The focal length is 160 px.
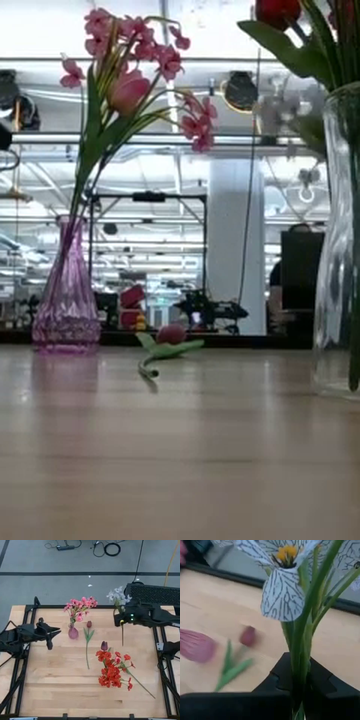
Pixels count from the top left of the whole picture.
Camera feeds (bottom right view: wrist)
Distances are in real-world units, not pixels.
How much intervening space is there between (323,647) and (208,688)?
26.5 centimetres

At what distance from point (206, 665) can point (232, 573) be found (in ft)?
0.886

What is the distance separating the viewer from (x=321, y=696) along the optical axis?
0.192 feet

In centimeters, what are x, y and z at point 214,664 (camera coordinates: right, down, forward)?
(-13.0, 8.1, 38.7)

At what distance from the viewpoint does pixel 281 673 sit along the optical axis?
73 millimetres

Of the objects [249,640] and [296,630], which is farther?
[249,640]

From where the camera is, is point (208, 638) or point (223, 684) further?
point (208, 638)

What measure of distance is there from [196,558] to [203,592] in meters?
0.168

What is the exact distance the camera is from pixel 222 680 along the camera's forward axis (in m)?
0.354

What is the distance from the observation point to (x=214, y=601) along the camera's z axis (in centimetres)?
47.5

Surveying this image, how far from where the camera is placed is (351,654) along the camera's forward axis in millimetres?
301

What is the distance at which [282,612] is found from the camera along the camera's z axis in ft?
0.194

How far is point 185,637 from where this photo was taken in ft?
1.142

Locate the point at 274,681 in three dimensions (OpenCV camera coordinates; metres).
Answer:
(0.002, 0.021, 0.065)

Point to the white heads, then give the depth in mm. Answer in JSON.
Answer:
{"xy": [282, 590], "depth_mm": 58}

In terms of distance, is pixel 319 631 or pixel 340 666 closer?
pixel 340 666

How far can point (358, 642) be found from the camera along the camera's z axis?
306 mm

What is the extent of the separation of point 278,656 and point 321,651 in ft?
0.302
